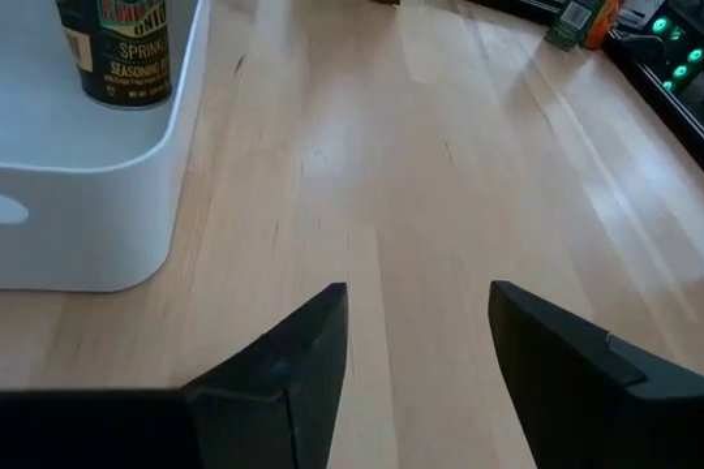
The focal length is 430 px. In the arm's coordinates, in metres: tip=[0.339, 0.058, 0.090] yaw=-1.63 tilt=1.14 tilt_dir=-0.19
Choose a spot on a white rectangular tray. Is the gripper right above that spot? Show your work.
White rectangular tray: pixel (71, 207)
Spot straight below the gripper: (334, 428)
Offset right in the picture ≈ -0.104 m
Offset up in the picture ≈ 0.039 m
Picture right, in the arm's axes = (cos(yaw), sin(yaw)) = (cos(-1.63), sin(-1.63)) = (-0.059, -0.998)
Picture up, in the arm's axes = (-sin(yaw), cos(yaw)) = (0.998, -0.059)
Move = offset right · picture right + offset up · picture up = -0.104 · (-0.059, -0.998) + 0.039 · (0.998, -0.059) = (0.045, 0.101) m
Goal = tip + move = (0.339, 0.058) + (0.045, 0.101) = (0.384, 0.159) m
Distance to move = √(0.045² + 0.101²) = 0.111 m
Lined up (within 0.02 m)? 0.111 ≥ 0.02, so no
